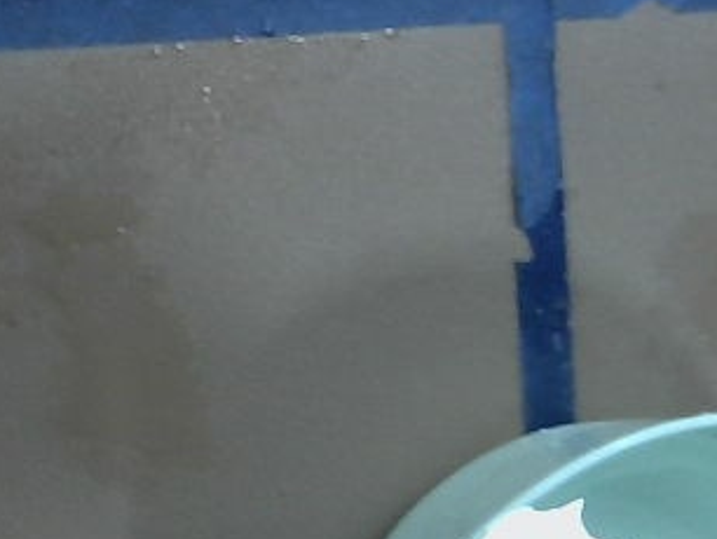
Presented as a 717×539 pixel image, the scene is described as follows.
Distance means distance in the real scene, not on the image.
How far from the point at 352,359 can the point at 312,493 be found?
0.078 feet

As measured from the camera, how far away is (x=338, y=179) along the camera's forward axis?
18.2cm

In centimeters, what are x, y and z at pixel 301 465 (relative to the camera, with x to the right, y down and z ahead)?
(-1.0, 3.3, 18.4)

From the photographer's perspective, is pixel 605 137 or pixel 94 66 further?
pixel 605 137

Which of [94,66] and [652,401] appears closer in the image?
[94,66]

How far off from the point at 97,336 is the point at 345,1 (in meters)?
0.068

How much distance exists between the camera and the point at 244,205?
0.582 feet

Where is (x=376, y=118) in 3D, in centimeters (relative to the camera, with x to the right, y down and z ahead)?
(0.3, -2.5, 18.3)

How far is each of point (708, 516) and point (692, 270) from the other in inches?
1.74

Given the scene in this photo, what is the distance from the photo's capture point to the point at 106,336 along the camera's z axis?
6.80 inches

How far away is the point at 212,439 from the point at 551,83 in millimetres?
85

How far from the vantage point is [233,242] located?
17.7 cm

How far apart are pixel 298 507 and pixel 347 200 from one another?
5.3cm

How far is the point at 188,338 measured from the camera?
17.7 centimetres

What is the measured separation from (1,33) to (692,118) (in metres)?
0.120

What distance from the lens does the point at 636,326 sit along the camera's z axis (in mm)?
200

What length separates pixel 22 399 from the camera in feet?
0.557

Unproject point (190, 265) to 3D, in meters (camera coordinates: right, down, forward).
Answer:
(-0.027, -0.001, 0.176)

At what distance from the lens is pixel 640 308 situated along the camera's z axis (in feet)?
0.655

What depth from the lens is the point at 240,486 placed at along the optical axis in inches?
7.14
